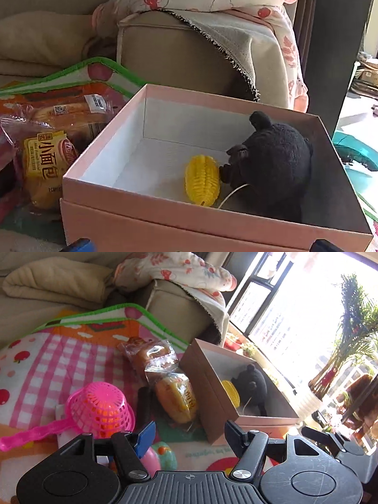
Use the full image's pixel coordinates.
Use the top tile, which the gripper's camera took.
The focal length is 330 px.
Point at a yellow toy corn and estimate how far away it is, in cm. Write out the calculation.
Location: (203, 180)
Edge pixels: (184, 180), (220, 180)
Apparent size = 220 - 184 = 36 px
Physical size ~ 3.1 cm
Depth = focal length * physical size / apparent size = 330 * 3.1 / 36 = 28.4 cm
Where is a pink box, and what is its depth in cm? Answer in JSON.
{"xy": [197, 232], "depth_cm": 18.9}
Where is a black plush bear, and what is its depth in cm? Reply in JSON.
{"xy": [274, 162], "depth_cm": 25.9}
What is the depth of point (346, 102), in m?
2.564
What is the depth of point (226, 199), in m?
0.274
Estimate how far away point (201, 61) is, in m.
0.468
